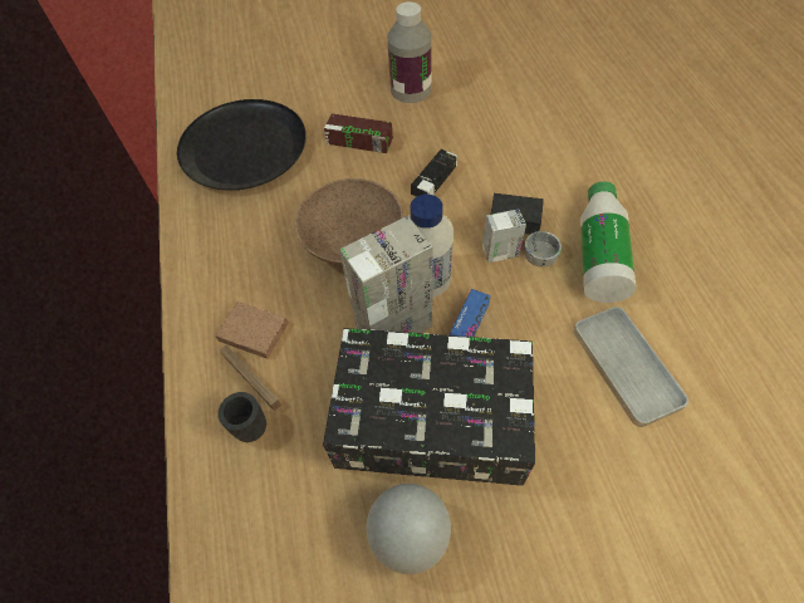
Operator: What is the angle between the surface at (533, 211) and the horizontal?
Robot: Approx. 0°
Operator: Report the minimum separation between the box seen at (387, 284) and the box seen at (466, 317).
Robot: Approx. 22 mm
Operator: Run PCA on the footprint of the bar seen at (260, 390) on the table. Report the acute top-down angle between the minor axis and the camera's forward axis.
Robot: Approx. 45°
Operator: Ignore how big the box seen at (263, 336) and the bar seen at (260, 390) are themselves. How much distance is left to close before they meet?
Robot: Approx. 5 mm
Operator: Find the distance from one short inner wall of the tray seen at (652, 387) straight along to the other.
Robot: Approx. 112 mm
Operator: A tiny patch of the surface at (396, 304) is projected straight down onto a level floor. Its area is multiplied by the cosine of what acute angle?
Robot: Approx. 90°
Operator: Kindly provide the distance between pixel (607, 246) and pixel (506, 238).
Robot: Approx. 99 mm
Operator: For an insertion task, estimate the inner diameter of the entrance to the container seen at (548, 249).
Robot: Approx. 34 mm
